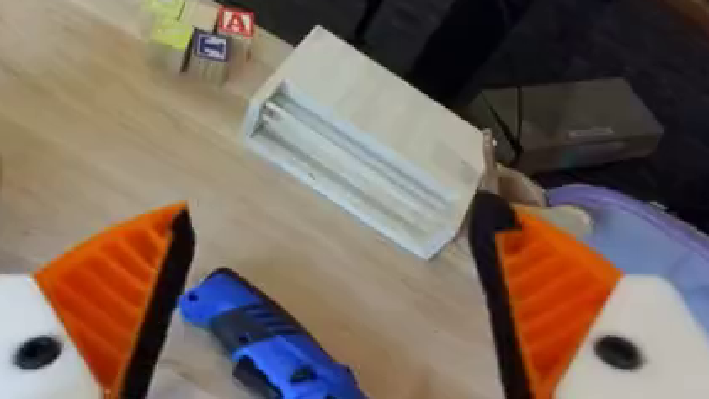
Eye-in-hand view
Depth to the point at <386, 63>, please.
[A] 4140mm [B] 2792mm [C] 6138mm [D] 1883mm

D

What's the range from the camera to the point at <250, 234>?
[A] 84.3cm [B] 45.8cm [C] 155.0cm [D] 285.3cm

B

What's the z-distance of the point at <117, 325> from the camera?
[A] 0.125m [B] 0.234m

A

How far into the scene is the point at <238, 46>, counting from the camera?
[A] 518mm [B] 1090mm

A

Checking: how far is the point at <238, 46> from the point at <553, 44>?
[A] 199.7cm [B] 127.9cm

A

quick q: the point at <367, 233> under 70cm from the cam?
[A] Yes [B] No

A

